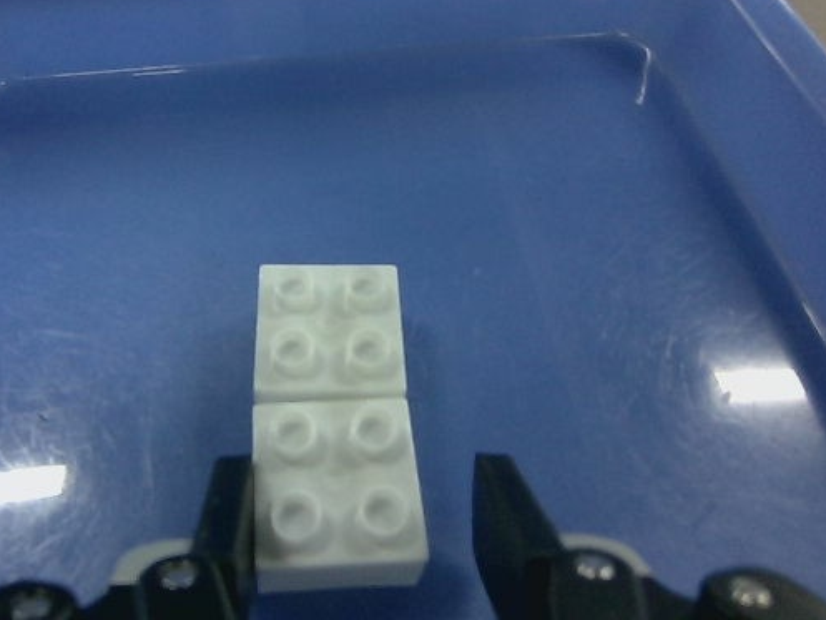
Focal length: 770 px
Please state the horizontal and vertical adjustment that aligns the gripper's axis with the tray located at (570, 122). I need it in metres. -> Shift 0.069 m to the right and 0.082 m up.
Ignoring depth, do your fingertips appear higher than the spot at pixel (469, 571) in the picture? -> Yes.
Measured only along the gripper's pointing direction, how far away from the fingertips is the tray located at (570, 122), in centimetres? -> Roughly 8.3 cm.
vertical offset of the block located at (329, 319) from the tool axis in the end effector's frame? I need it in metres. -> Move the gripper 0.036 m up.
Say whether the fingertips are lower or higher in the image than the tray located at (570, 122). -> The fingertips are lower in the image.
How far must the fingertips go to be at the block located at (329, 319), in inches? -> 1.5 in.
